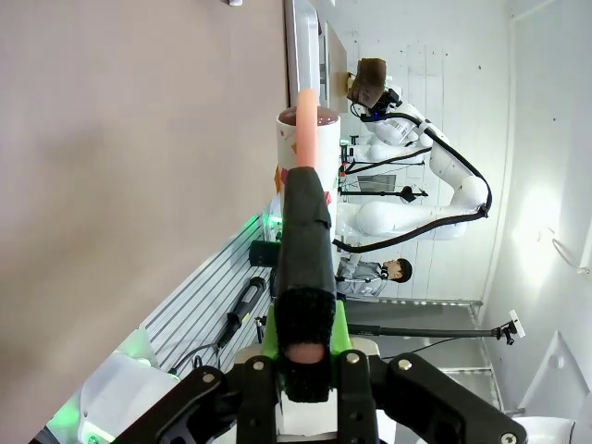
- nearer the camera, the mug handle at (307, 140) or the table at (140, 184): mug handle
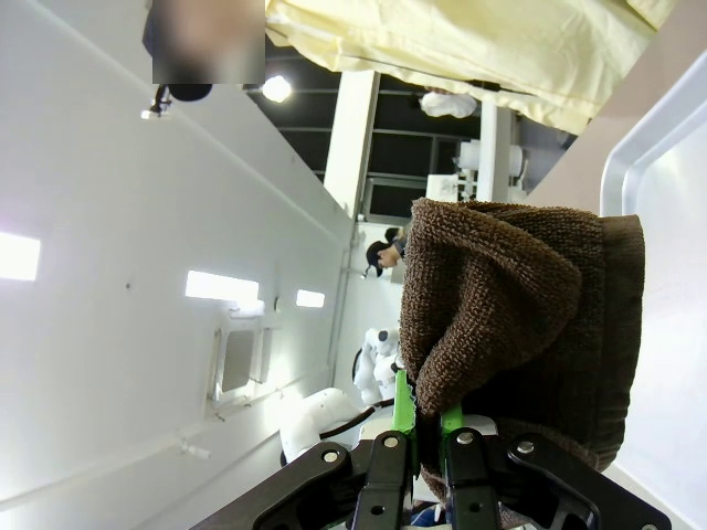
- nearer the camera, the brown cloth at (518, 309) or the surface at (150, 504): brown cloth at (518, 309)
